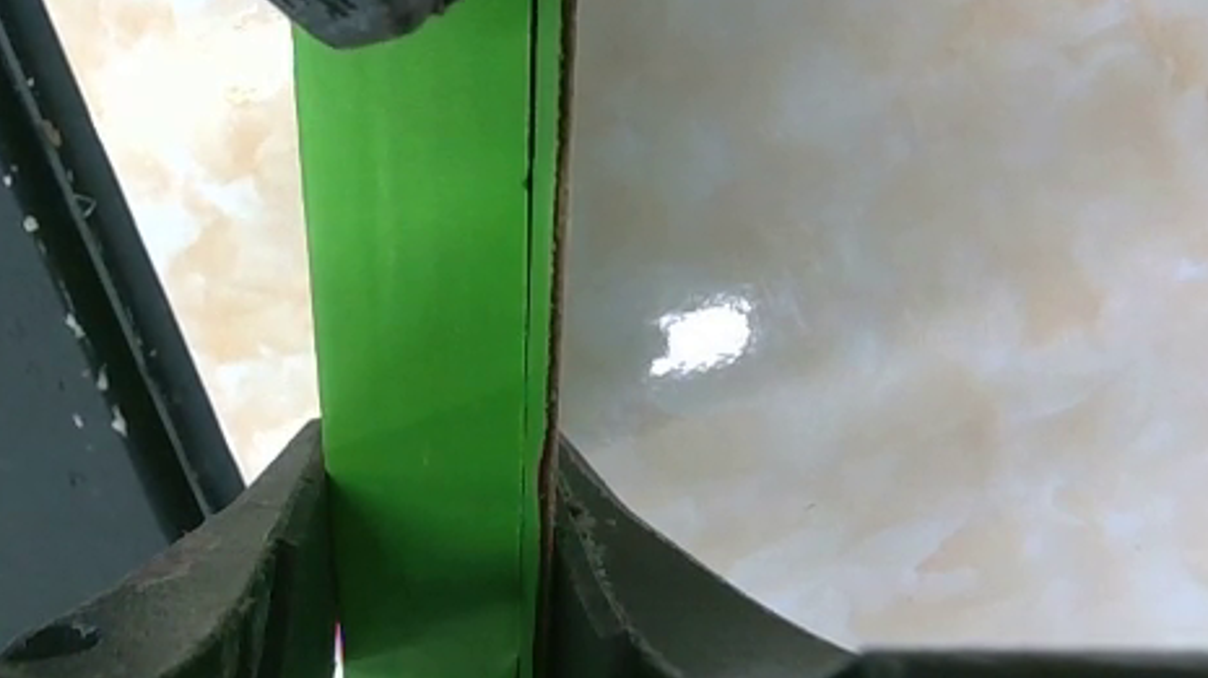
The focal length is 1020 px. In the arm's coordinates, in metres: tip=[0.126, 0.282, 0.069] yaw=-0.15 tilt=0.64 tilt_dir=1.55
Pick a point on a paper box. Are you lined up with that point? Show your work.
Paper box: at (427, 313)
Where the gripper would land if lowered vertically: (439, 429)
Offset right in the picture ≈ 0.003 m
Offset up in the picture ≈ 0.028 m
Picture right, in the arm's axes = (cos(yaw), sin(yaw)) = (cos(-0.15), sin(-0.15)) = (0.989, -0.149)
Picture up, in the arm's axes = (-sin(yaw), cos(yaw)) = (0.149, 0.989)
Move = offset right × picture right + offset up × picture up = 0.003 × (0.989, -0.149) + 0.028 × (0.149, 0.989) = (0.007, 0.027) m
Target = tip + move = (0.126, 0.282) + (0.007, 0.027) = (0.133, 0.309) m
Distance to move = √(0.007² + 0.027²) = 0.028 m
Lined up (within 0.02 m)? 0.028 ≥ 0.02, so no
